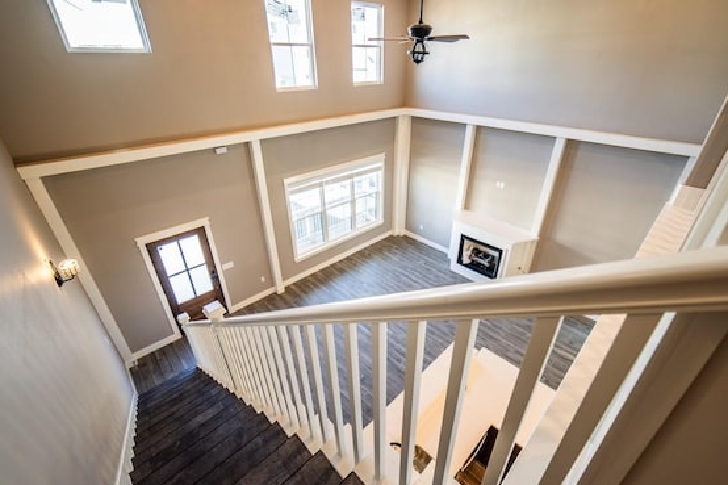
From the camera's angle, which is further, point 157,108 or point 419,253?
point 419,253

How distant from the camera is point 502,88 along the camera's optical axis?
5.20 m

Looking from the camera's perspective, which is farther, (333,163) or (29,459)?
(333,163)

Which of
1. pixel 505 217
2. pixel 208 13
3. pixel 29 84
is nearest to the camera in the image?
pixel 29 84

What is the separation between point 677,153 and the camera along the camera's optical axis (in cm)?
381

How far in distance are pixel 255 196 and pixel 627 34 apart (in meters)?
5.63

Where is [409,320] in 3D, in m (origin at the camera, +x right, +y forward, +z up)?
(0.12, 0.81, -0.20)

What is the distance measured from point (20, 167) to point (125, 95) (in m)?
1.26

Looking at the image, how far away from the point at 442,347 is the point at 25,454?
437cm

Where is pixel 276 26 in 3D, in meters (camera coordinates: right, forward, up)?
(-1.27, 4.62, 3.16)

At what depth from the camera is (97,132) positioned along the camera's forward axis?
145 inches

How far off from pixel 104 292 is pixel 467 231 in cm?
579

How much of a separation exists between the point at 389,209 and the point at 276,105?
359 cm

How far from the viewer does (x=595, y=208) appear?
4.75 m

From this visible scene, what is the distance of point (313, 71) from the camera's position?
521 centimetres

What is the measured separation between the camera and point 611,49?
4.05 m

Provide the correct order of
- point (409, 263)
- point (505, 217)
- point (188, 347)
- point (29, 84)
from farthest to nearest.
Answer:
point (409, 263)
point (505, 217)
point (188, 347)
point (29, 84)

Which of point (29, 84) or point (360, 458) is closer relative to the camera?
point (360, 458)

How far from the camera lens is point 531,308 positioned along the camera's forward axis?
0.53 meters

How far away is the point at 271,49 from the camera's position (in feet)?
15.2

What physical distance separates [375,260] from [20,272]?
5573 millimetres

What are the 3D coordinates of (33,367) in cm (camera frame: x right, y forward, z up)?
(-172, 171, -65)

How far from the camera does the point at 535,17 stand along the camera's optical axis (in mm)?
4566
